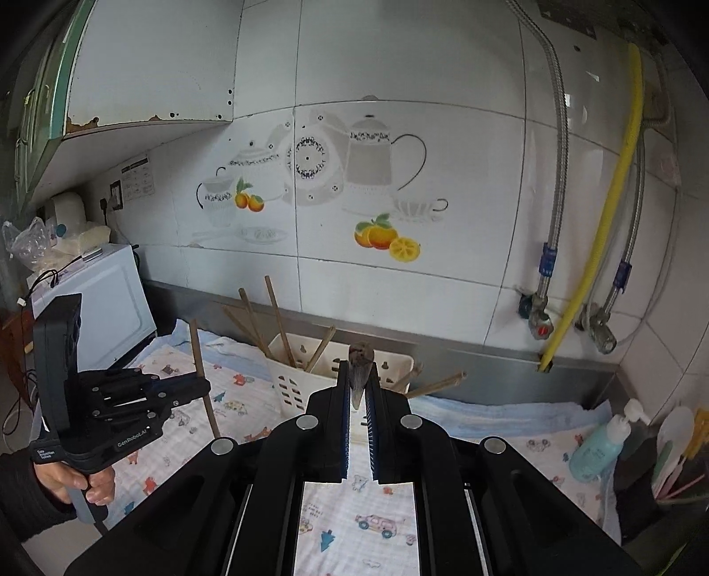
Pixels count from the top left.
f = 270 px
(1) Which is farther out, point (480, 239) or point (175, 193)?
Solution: point (175, 193)
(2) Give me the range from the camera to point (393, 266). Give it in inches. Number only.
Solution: 16.0
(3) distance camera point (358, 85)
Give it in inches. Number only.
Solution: 11.5
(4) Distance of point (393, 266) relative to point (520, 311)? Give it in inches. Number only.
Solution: 8.4
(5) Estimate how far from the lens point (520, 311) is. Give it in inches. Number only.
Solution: 14.6
